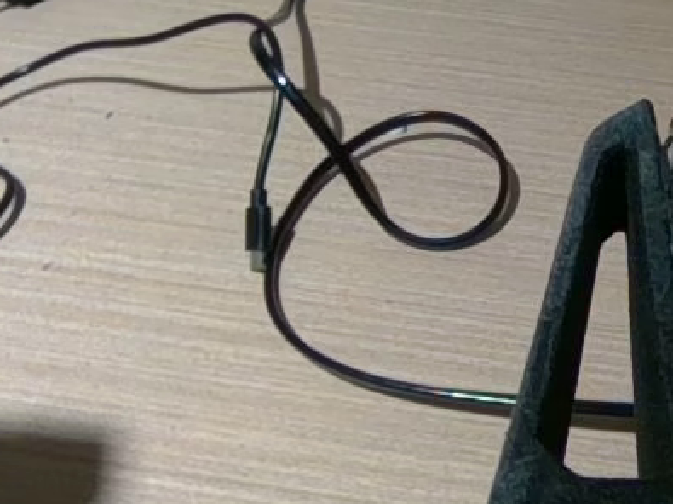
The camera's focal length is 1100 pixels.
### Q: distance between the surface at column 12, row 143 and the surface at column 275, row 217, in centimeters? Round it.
Straight line: 12 centimeters.

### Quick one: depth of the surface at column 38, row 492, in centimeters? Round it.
Maybe 35 centimeters.

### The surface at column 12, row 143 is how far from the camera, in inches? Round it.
Maybe 18 inches.

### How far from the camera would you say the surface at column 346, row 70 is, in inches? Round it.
19 inches.

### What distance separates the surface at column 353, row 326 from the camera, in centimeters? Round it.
It's roughly 38 centimeters from the lens.

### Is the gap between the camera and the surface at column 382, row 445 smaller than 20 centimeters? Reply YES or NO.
NO

